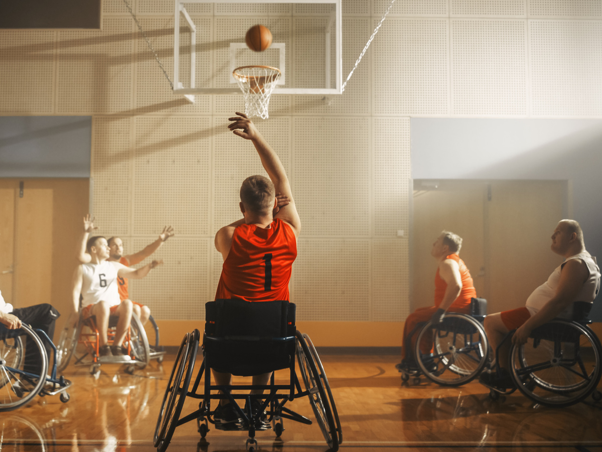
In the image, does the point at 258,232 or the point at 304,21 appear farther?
the point at 304,21

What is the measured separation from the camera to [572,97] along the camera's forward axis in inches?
238

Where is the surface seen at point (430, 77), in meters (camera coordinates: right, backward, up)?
(1.34, -6.01, 1.55)

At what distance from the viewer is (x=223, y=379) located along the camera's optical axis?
8.03 feet

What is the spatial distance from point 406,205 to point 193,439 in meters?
3.80

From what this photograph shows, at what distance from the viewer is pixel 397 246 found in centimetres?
589

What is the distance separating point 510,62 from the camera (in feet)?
19.8

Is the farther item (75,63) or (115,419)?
(75,63)

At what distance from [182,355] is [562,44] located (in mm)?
5461

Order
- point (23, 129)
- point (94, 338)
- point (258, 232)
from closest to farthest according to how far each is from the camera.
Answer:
1. point (258, 232)
2. point (94, 338)
3. point (23, 129)

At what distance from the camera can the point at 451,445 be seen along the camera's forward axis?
2.67m

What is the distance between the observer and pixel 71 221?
19.4 ft

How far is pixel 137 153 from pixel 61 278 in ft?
5.06

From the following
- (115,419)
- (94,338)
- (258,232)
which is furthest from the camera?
(94,338)

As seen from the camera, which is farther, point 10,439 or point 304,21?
point 304,21

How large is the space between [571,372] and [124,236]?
13.5ft

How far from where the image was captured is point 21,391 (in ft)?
10.7

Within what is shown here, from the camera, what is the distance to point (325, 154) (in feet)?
19.3

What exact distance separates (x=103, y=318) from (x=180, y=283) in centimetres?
152

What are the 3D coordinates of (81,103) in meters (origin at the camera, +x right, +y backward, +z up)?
(-2.28, -5.79, 1.27)

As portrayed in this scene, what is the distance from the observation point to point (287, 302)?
92.4 inches

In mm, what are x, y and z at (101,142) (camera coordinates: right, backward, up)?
(-2057, -5773, 856)

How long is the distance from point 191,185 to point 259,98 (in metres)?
1.14
